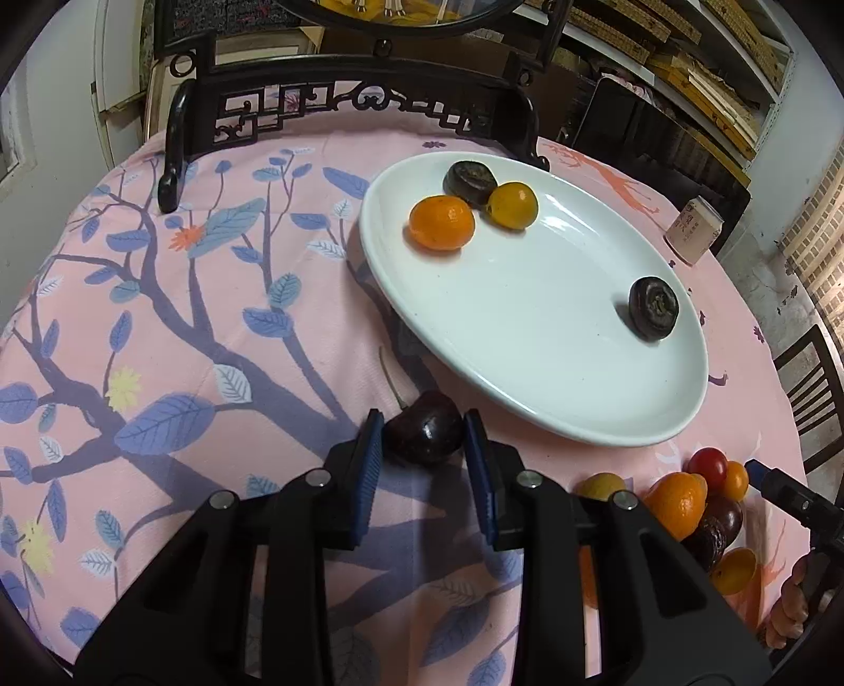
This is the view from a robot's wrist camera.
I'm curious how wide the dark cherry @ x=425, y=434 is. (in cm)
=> 3.0 centimeters.
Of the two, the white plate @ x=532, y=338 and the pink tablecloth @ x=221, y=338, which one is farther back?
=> The white plate.
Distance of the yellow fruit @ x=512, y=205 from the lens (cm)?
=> 20.8 centimeters.
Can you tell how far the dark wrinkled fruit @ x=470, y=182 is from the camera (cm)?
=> 21.8 centimeters.
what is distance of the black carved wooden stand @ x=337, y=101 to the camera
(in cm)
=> 24.0 centimeters.
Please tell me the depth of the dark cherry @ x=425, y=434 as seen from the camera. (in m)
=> 0.111 meters.
